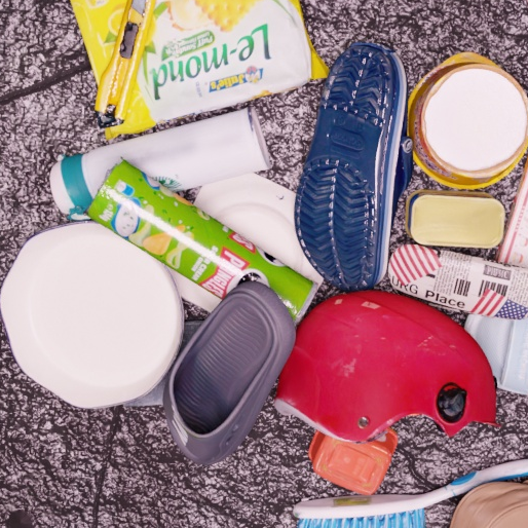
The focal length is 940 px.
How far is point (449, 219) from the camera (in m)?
0.972
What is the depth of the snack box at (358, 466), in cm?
105.8
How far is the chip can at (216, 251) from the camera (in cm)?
96.1
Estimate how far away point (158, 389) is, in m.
1.053
